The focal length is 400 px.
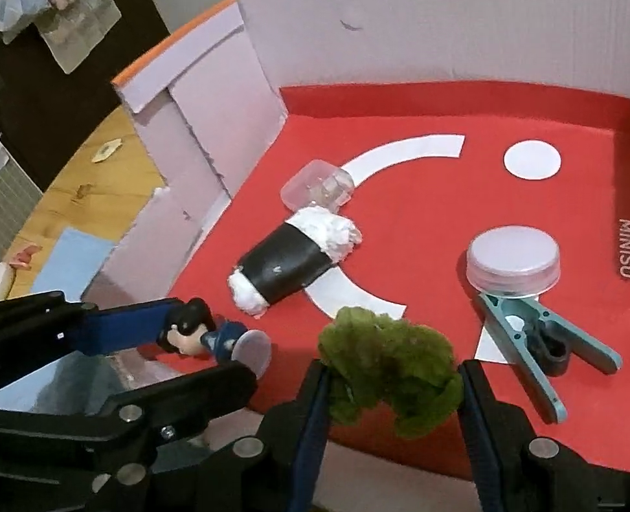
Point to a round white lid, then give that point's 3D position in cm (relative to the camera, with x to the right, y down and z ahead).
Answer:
(513, 259), at (7.5, 0.1, 13.8)

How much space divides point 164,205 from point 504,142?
20.1 centimetres

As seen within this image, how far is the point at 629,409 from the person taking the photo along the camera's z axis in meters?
0.098

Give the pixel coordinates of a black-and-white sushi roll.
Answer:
(292, 262)

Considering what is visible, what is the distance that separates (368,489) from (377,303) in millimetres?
80

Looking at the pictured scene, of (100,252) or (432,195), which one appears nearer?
(432,195)

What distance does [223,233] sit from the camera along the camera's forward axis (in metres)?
0.242

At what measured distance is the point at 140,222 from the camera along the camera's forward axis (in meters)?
0.210

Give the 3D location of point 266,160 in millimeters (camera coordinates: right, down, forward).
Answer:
(-35, -66, 275)

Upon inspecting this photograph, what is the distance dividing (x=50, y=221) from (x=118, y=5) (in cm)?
129.4

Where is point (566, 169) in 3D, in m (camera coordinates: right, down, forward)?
(0.130, -0.048, 0.177)

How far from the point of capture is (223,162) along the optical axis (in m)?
0.255

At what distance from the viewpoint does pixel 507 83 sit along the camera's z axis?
19.5 centimetres

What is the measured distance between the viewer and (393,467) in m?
0.128

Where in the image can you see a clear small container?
(318, 184)

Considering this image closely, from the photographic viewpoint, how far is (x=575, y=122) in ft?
0.611

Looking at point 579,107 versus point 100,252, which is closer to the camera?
point 579,107

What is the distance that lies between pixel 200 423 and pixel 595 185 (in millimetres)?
205

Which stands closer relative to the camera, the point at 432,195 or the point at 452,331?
the point at 452,331

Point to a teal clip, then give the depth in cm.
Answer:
[539, 349], 11.9 cm

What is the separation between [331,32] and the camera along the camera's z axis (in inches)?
8.93

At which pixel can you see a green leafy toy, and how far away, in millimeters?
(393,369), 99 millimeters
